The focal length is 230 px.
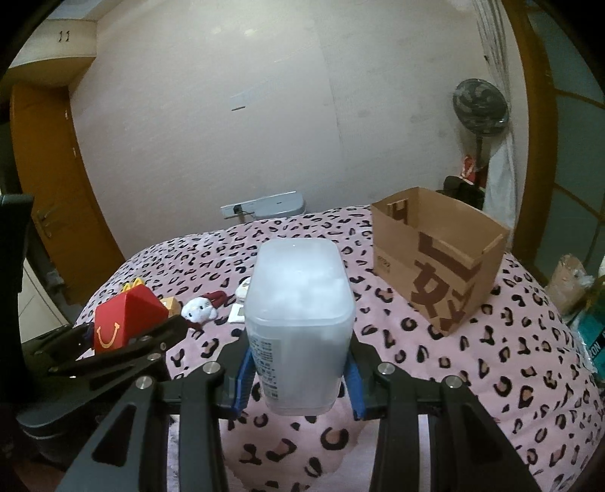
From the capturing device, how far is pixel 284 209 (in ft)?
3.769

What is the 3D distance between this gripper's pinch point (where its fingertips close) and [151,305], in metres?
0.101

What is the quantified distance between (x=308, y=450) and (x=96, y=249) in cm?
201.7

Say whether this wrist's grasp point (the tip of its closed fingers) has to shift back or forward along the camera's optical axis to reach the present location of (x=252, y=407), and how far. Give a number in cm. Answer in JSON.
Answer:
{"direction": "forward", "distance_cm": 16.7}

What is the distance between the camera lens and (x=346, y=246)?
1.954 feet

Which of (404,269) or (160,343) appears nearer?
(160,343)

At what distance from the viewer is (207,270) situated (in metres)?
0.629

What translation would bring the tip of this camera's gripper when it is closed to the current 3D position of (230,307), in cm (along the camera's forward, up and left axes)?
(35.3, -6.0, 14.6)

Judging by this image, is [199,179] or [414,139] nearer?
[414,139]

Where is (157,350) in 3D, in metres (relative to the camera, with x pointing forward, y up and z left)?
(0.107, -0.050, 0.079)

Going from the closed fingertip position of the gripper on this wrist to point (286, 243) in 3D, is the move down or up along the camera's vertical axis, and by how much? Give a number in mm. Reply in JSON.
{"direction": "up", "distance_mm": 45}

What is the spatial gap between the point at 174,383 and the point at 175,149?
1578 mm

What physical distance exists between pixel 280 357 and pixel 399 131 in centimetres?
147.2

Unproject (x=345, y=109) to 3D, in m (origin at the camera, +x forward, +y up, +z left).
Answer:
(1.096, 0.866, -0.273)

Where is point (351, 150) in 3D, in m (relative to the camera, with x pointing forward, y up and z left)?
(1.239, 0.658, -0.316)

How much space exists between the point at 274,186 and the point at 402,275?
1.158 metres

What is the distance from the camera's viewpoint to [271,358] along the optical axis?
0.084 meters

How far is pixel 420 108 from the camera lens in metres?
1.036

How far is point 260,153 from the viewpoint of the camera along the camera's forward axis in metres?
1.268

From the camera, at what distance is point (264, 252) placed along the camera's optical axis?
10.2 centimetres

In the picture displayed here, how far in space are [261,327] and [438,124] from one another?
1606 mm

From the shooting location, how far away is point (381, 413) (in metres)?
0.062

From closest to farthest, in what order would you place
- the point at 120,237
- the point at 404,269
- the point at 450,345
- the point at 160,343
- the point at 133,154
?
the point at 160,343 < the point at 450,345 < the point at 404,269 < the point at 133,154 < the point at 120,237

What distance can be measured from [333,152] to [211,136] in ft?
2.450

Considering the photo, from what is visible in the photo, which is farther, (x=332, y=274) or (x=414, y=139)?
(x=414, y=139)

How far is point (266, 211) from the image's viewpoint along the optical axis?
116.8 centimetres

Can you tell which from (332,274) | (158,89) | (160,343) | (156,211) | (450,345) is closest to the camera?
(332,274)
